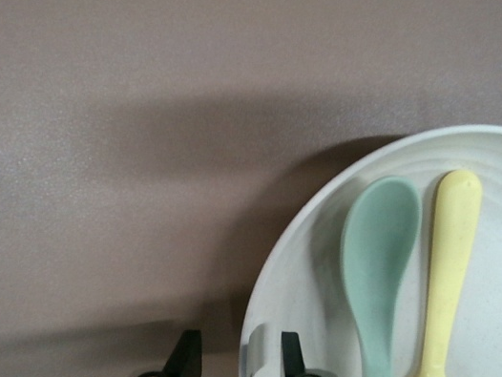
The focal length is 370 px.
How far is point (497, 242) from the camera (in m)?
0.191
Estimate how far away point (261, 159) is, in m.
0.162
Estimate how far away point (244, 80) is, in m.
0.154
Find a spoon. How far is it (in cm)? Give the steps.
Pixel: (382, 221)
Opposite edges: (360, 346), (390, 177)
Span in pixels = sqrt((390 - 360)**2 + (346 - 177)**2) = 172 px
Actual span ~ 7.9 cm
Distance from the camera = focal length * actual span / span in pixels = 370 * 7.9 / 172 = 17.0 cm
